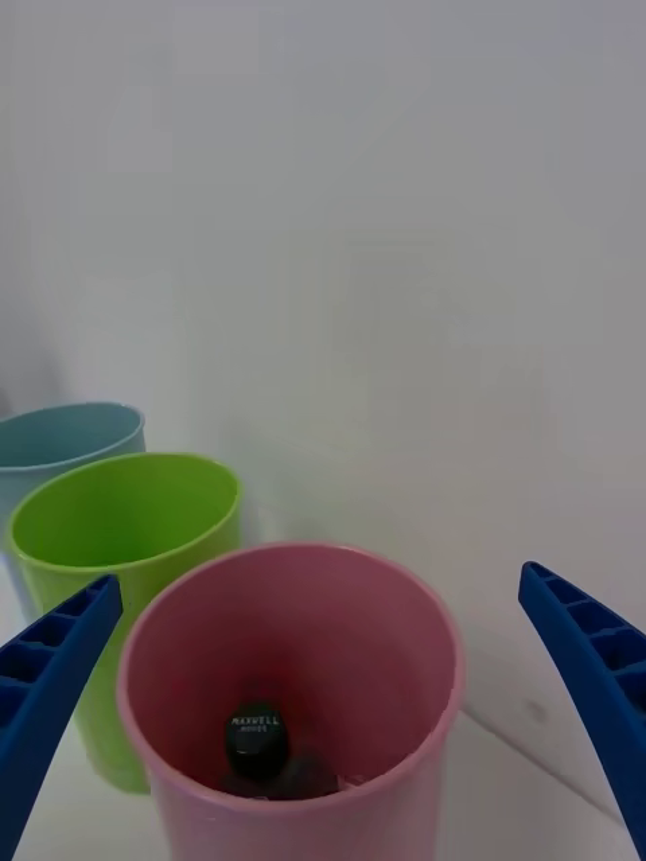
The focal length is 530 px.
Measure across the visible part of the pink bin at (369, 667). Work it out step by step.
True size ≈ 14.5 cm
Opposite edges: (119, 702), (459, 702)
Apparent size = 459 - 119 = 340 px
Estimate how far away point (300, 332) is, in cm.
48.6
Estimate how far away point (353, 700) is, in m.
0.35
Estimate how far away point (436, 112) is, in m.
0.33
